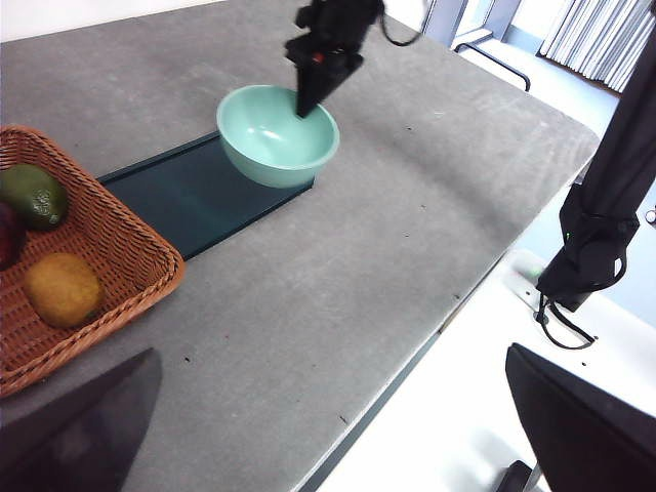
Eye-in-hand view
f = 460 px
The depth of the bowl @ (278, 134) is 61 centimetres.
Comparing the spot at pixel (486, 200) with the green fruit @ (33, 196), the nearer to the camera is the green fruit @ (33, 196).
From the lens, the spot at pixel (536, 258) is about 64 centimetres away.
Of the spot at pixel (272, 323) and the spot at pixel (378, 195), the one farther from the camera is the spot at pixel (378, 195).
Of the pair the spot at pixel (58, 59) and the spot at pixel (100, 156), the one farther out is the spot at pixel (58, 59).
